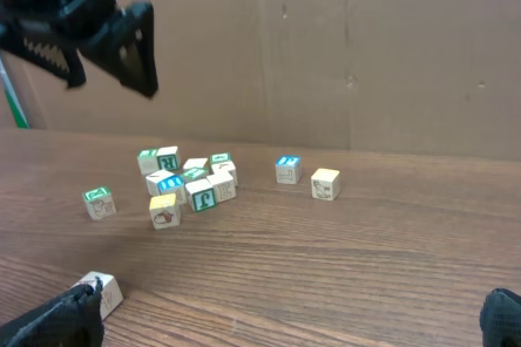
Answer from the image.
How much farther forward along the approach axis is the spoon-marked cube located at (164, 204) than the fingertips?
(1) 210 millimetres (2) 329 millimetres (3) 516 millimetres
2
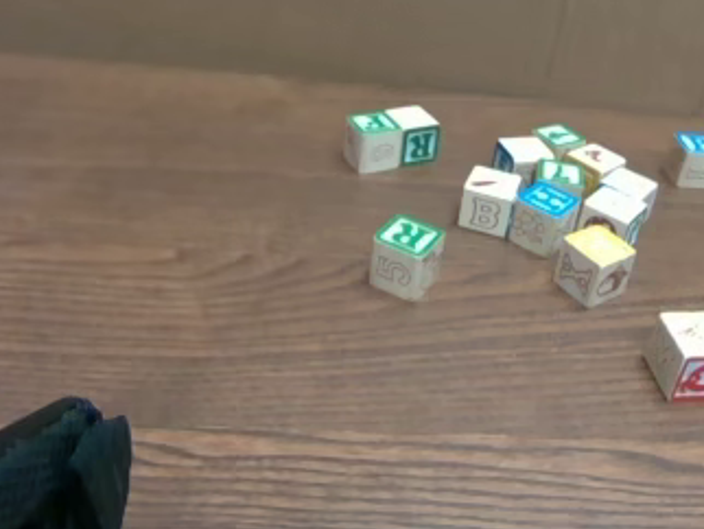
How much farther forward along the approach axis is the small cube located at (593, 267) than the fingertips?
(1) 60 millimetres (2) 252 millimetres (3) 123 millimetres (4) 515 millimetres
2
